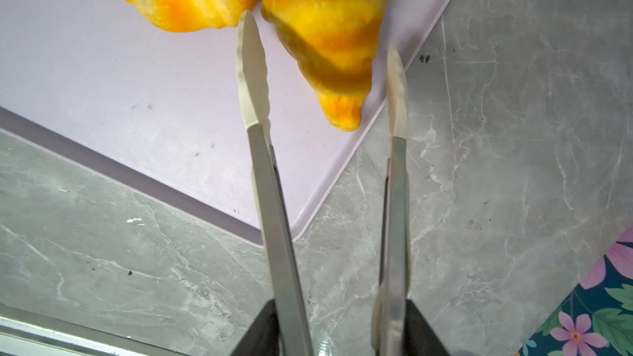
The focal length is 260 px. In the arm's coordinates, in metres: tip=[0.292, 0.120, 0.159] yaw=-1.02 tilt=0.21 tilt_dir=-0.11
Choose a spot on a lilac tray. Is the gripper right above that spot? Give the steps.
Lilac tray: at (117, 92)
Where the gripper would land: (313, 174)
Gap right in the picture ~ -0.144 m
Gap up in the picture ~ 0.067 m
Picture right, in the arm's axes = (cos(yaw), sin(yaw)) = (cos(-1.02), sin(-1.02)) = (0.523, -0.852)
Picture up, in the arm's axes = (-sin(yaw), cos(yaw)) = (0.852, 0.523)
Move = gap right * picture right + gap up * picture up = -0.144 * (0.523, -0.852) + 0.067 * (0.852, 0.523) = (-0.018, 0.158) m
Target = tip + move = (0.292, 0.120) + (-0.018, 0.158) = (0.274, 0.278) m
Length of the move = sqrt((-0.018)**2 + 0.158**2) = 0.159 m
Lined up (within 0.02 m)? 0.159 >= 0.02, so no
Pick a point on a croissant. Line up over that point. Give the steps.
Croissant: at (324, 3)
Where the gripper would land: (313, 174)
Gap right in the picture ~ 0.006 m
Gap up in the picture ~ 0.116 m
Picture right, in the arm's axes = (cos(yaw), sin(yaw)) = (cos(-1.02), sin(-1.02)) = (0.523, -0.852)
Picture up, in the arm's axes = (-sin(yaw), cos(yaw)) = (0.852, 0.523)
Move = gap right * picture right + gap up * picture up = 0.006 * (0.523, -0.852) + 0.116 * (0.852, 0.523) = (0.102, 0.056) m
Target = tip + move = (0.292, 0.120) + (0.102, 0.056) = (0.394, 0.176) m
Length of the move = sqrt(0.102**2 + 0.056**2) = 0.116 m
Lined up before the move (within 0.02 m)? 0.116 >= 0.02, so no
